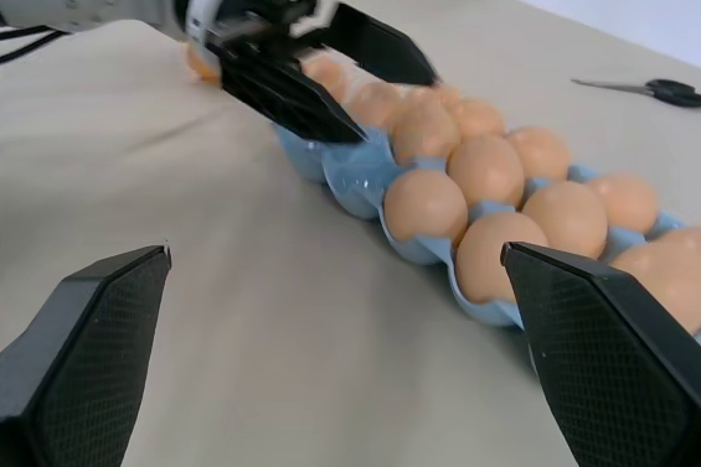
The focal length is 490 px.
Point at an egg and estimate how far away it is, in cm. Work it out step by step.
Location: (483, 278)
Opposite edges: (471, 300), (520, 213)
Size in pixels = sqrt((520 - 471)^2 + (300 - 213)^2) = 100 px
Real size: about 4.7 cm
Distance = focal length * real size / size in pixels = 490 * 4.7 / 100 = 23.0 cm
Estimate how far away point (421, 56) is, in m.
0.272
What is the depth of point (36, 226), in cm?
26.6
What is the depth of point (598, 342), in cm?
7.1
